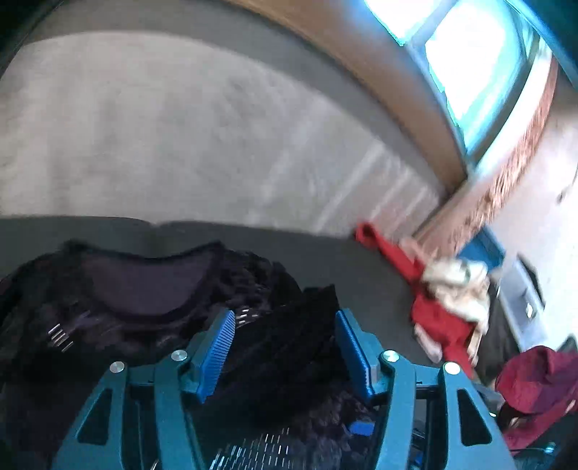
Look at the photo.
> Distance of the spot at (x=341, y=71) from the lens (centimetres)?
23.6 cm, roughly.
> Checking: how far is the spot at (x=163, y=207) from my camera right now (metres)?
Approximately 0.297 m.
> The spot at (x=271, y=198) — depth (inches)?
Roughly 15.3 in.
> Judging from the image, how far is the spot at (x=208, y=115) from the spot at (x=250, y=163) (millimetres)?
Somewhere around 104 mm.
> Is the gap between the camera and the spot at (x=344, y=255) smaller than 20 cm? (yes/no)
No
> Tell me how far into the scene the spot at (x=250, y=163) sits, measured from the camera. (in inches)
Depth: 12.4 in.
